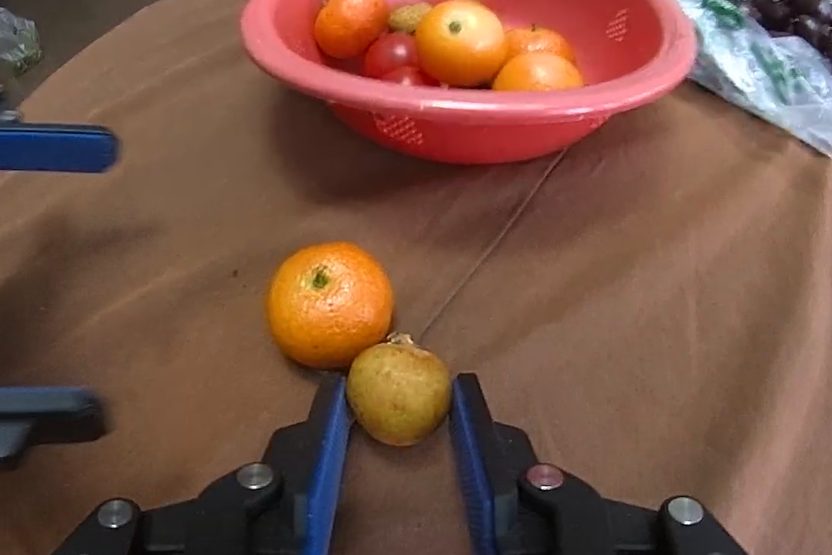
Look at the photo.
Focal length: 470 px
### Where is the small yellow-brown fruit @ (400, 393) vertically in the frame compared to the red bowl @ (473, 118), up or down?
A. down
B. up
A. down

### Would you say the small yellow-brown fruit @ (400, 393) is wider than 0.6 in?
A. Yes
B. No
A. Yes

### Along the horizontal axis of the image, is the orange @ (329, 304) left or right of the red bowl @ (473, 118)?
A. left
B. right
A. left

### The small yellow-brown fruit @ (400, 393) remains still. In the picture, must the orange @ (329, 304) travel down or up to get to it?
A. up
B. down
B. down

